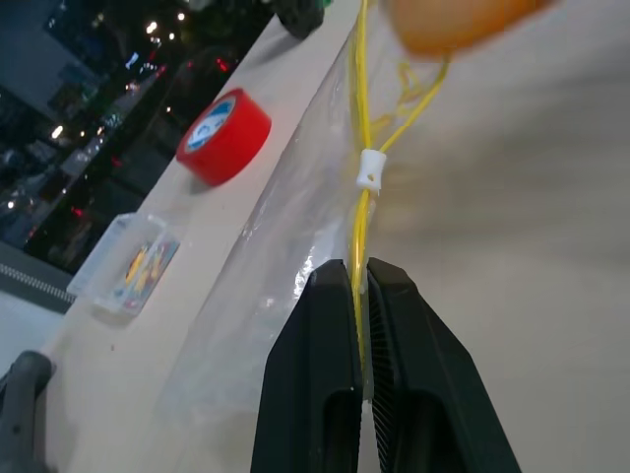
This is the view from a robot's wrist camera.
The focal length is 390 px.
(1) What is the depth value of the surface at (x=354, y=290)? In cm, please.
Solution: It's about 8.9 centimetres away.
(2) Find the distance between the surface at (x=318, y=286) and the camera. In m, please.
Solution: Around 0.079 metres.
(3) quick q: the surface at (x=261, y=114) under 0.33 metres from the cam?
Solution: no
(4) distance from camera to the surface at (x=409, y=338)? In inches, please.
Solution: Somewhere near 2.6 inches.
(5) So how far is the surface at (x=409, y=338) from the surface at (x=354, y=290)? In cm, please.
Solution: Just about 2.4 centimetres.
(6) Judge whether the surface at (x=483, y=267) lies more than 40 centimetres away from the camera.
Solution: no
